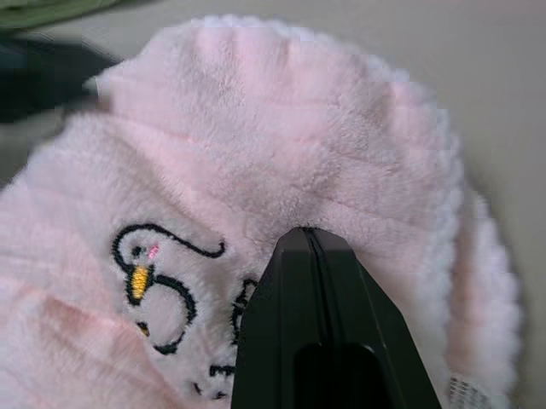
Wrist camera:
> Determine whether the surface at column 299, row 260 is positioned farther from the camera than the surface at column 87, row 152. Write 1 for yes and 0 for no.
0
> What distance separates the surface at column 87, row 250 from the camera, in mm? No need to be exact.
91 mm
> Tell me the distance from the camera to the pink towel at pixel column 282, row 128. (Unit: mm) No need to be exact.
105 mm
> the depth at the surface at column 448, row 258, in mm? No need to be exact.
104 mm
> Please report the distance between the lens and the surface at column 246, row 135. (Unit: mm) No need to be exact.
104 mm
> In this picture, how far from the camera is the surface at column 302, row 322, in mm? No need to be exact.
62 mm
